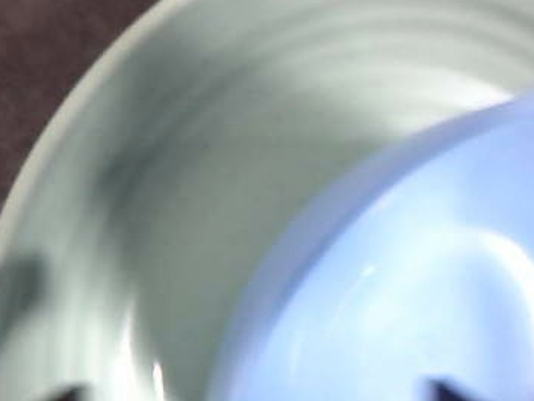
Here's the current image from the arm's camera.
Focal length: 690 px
Does the bowl at (492, 369) show up to the right of the hand in the frame?
=> yes
Someone wants to drag the plate at (158, 171) to the bowl at (492, 369). Do they drag it right or left in the picture?
=> right
Up or down in the image: which way must the bowl at (492, 369) move to reach the plate at (158, 171)?
=> up
Would the fingertips go beyond being level with the bowl at (492, 369) if the gripper moved 7 centimeters the way it points?
=> yes
